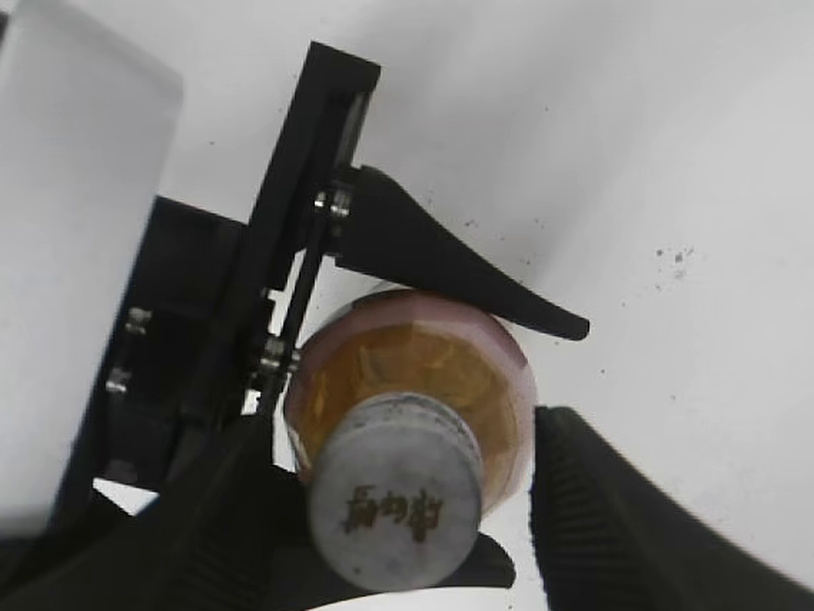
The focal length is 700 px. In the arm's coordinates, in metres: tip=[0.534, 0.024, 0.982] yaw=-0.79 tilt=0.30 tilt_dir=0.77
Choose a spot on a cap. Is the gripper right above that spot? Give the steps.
Cap: pixel (392, 510)
Spot straight below the gripper: (408, 464)
Gap right in the picture: about -0.003 m
Gap up in the picture: about -0.007 m
Picture right, in the arm's axes = (cos(yaw), sin(yaw)) = (cos(-0.79), sin(-0.79)) = (0.704, -0.710)
Picture up, in the arm's axes = (-sin(yaw), cos(yaw)) = (0.710, 0.704)
Move = gap right * picture right + gap up * picture up = -0.003 * (0.704, -0.710) + (-0.007) * (0.710, 0.704) = (-0.007, -0.003) m
Goal = tip + move = (0.534, 0.024) + (-0.007, -0.003) = (0.527, 0.021) m
Length of the move = sqrt((-0.007)^2 + (-0.003)^2) = 0.008 m
Lined up (within 0.02 m)? 0.008 < 0.02, so yes
